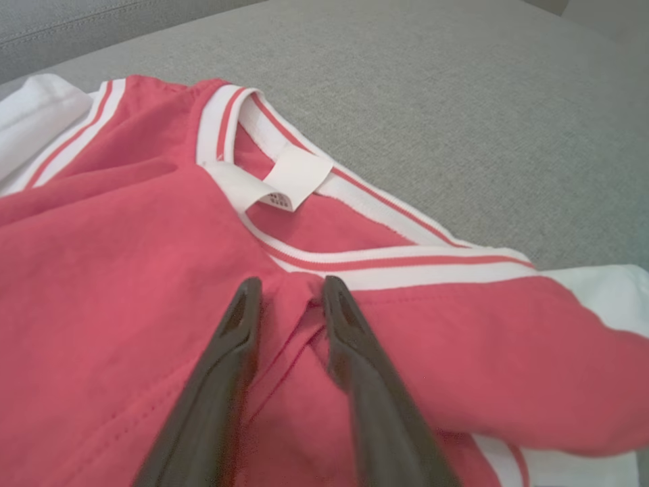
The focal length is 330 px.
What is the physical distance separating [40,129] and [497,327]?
21.1 centimetres

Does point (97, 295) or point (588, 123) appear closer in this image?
point (97, 295)

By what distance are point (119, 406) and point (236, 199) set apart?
0.08 m

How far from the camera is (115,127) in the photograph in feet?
0.47

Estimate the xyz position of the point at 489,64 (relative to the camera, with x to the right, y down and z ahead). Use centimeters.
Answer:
(14.0, -15.3, 30.0)

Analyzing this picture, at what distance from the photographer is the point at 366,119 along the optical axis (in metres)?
0.22

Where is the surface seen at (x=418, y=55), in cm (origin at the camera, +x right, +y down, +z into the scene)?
(7.9, -15.9, 29.2)

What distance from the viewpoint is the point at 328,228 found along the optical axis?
0.14 meters

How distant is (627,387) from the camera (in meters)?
0.09

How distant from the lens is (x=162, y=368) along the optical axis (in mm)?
85

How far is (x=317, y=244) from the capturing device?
0.14m

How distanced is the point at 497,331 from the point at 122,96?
0.658 ft

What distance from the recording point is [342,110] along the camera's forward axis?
222 millimetres

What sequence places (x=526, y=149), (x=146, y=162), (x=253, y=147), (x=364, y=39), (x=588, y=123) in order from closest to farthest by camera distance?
(x=146, y=162), (x=253, y=147), (x=526, y=149), (x=588, y=123), (x=364, y=39)

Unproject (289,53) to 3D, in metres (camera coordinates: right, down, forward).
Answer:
(-0.029, -0.152, 0.268)

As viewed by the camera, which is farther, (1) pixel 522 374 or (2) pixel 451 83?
(2) pixel 451 83

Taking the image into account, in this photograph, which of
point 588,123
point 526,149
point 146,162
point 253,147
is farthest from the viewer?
point 588,123

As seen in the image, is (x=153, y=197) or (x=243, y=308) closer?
(x=243, y=308)

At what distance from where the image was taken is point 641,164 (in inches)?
9.60

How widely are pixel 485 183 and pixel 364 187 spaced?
3.40 inches

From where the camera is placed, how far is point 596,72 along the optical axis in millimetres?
327

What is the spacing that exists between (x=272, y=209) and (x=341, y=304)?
0.203ft

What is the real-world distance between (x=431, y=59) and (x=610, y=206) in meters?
0.17
